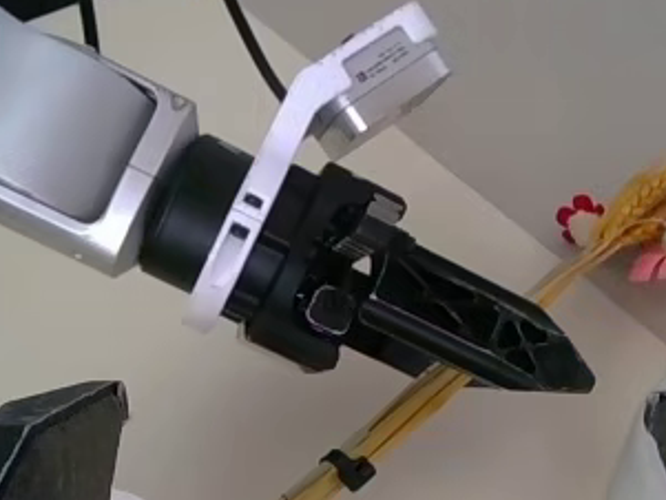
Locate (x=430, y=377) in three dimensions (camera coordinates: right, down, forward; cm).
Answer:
(3.0, 3.9, 26.6)

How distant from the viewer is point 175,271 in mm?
257

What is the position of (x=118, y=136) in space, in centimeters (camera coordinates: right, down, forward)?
(-6.1, -3.2, 24.8)

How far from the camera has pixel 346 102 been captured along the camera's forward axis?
0.246m

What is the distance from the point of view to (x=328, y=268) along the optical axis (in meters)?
0.250

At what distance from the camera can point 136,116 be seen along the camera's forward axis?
0.250m

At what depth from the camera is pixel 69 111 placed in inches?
9.54

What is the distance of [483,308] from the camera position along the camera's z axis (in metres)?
0.251

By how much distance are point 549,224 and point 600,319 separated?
0.070 metres

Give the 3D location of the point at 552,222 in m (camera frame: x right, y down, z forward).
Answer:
(0.110, -0.014, 0.447)

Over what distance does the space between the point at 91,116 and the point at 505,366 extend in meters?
0.136

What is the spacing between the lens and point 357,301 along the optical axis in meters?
0.249

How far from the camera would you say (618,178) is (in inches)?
18.42

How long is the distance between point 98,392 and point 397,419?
166mm

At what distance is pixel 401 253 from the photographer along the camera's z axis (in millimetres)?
247
